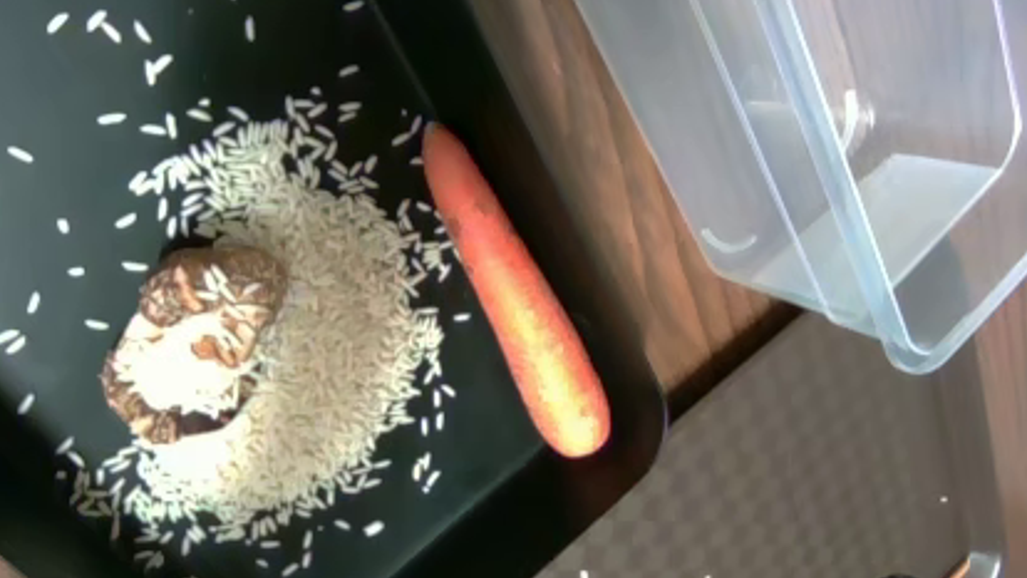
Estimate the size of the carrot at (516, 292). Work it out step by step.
Real span ≈ 13.0 cm
Endpoints: (443, 128), (589, 452)
Apparent span = sqrt((589 - 443)^2 + (452 - 128)^2) = 355 px
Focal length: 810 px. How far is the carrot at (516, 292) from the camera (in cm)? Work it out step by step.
Distance = focal length * real span / apparent span = 810 * 13.0 / 355 = 29.7 cm
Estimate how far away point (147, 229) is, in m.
0.24
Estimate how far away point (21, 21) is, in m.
0.21
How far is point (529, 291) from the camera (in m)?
0.28
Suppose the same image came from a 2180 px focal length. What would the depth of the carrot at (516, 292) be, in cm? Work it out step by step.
Distance = focal length * real span / apparent span = 2180 * 13.0 / 355 = 79.8 cm
